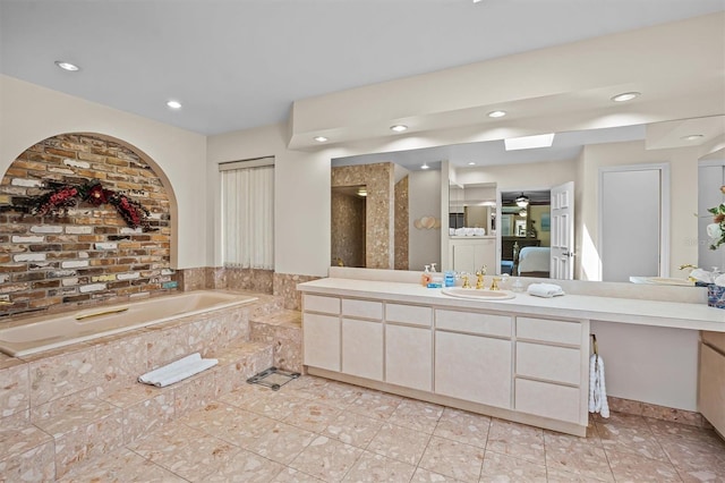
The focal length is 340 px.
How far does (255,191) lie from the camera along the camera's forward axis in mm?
4223

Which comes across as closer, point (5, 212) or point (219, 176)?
point (5, 212)

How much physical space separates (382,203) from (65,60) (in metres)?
2.64

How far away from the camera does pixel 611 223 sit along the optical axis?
252 centimetres

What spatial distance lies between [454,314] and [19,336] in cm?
329

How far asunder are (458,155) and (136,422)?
3089mm

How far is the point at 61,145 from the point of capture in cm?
313

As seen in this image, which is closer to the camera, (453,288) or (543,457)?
(543,457)

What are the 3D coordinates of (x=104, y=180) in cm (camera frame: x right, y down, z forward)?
(-263, -62, 348)

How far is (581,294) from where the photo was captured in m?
2.61

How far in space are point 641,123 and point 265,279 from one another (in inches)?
154

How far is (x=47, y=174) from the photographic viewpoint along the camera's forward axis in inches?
120

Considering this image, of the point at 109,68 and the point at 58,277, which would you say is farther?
the point at 58,277

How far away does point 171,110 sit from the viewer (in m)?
3.46

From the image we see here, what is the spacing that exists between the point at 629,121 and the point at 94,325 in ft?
15.3

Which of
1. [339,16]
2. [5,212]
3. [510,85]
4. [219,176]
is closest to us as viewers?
[339,16]

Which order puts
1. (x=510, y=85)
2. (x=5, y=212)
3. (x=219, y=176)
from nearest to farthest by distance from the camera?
(x=510, y=85)
(x=5, y=212)
(x=219, y=176)

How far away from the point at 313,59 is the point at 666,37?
2.15 meters

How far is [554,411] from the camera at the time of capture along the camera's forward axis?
7.31 feet

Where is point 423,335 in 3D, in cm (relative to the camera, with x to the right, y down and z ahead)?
(47, 72, 263)

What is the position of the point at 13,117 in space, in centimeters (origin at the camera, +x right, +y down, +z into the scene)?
(-278, -99, 272)

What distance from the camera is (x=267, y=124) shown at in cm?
393

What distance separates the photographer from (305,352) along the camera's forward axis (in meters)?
3.14
